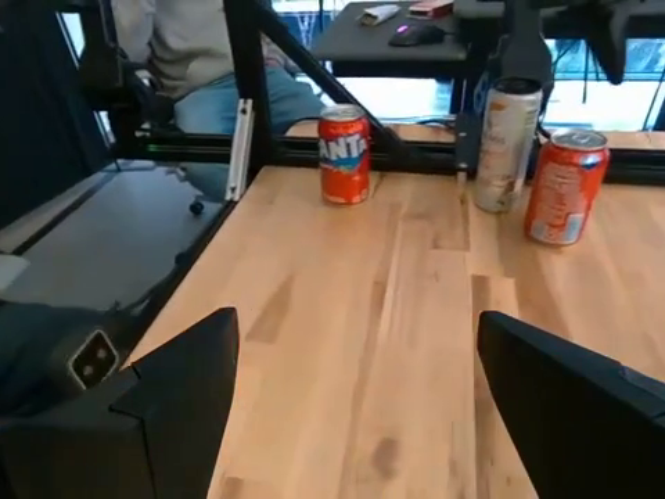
lateral correction for the red can at (575, 154) - Right.
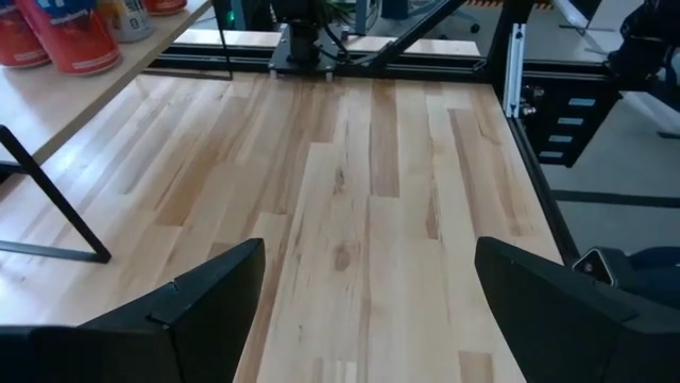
lateral correction for the red can at (67, 22) - Left.
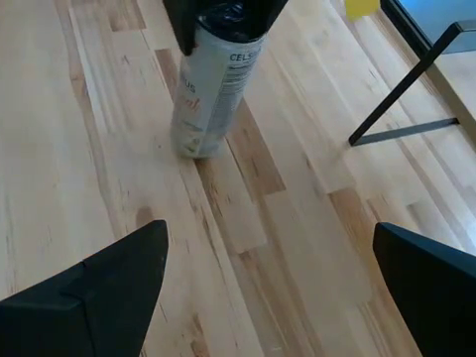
lateral correction for the can at (215, 70) - Left.
